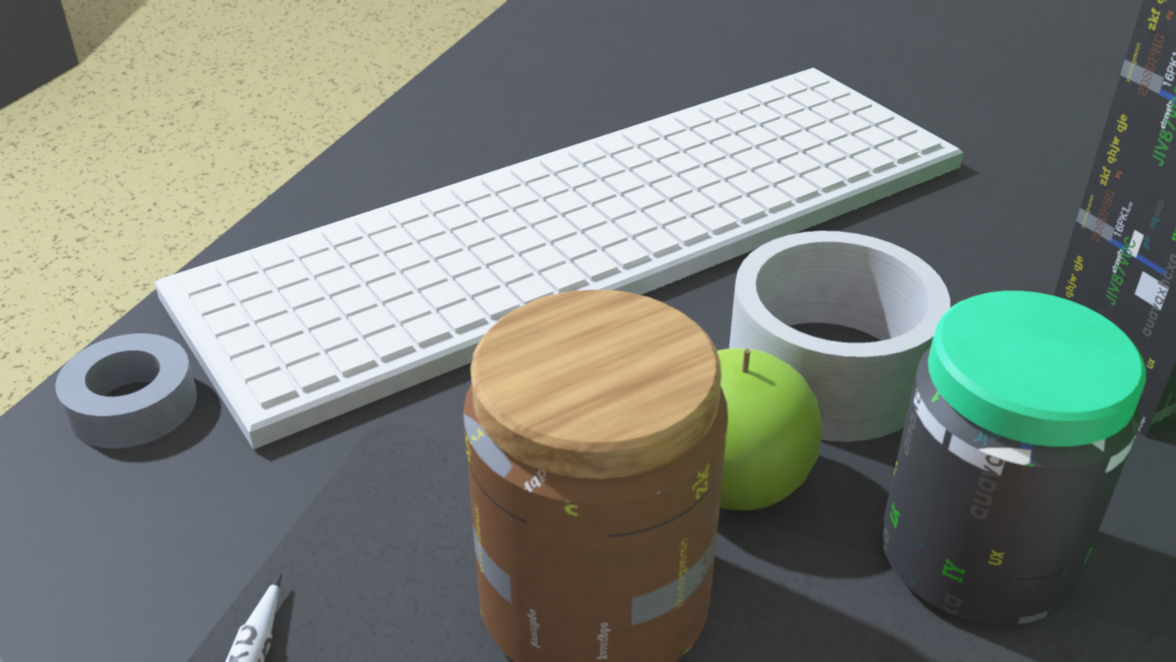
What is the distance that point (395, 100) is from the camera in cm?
77.1

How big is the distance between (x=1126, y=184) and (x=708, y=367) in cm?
22.7

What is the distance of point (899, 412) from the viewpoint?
519 millimetres

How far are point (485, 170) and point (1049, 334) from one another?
37.8 centimetres

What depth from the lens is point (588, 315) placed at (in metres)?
0.397

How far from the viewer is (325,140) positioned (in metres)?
2.318

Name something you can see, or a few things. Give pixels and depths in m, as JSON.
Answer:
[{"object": "keyboard", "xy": [532, 240], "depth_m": 0.614}]

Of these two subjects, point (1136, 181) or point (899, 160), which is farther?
point (899, 160)

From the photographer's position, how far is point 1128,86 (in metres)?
0.475

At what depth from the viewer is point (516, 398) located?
365 mm

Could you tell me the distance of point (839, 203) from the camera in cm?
65.5

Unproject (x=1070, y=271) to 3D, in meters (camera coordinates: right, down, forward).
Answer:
(0.215, -0.026, 0.531)

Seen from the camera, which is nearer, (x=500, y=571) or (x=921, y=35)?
(x=500, y=571)

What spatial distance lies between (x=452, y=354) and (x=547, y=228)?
0.343 ft

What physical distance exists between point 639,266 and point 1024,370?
242mm

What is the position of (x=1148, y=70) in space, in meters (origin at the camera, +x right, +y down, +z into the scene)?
(0.218, -0.101, 0.465)

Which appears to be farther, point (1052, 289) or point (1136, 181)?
point (1052, 289)

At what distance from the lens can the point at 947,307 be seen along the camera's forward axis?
1.698ft
